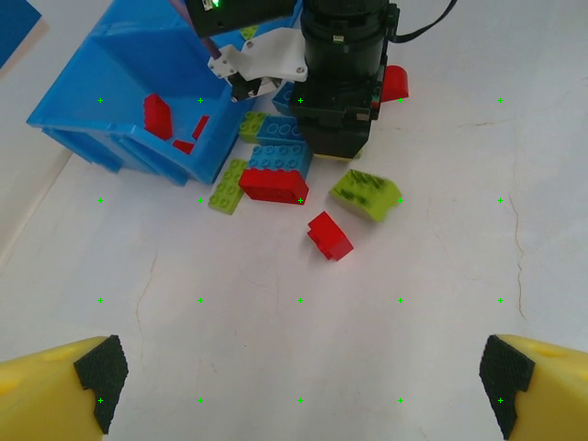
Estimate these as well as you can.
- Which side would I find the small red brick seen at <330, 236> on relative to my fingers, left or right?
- Right.
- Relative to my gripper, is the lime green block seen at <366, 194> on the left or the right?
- Right.
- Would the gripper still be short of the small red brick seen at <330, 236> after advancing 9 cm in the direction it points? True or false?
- True.
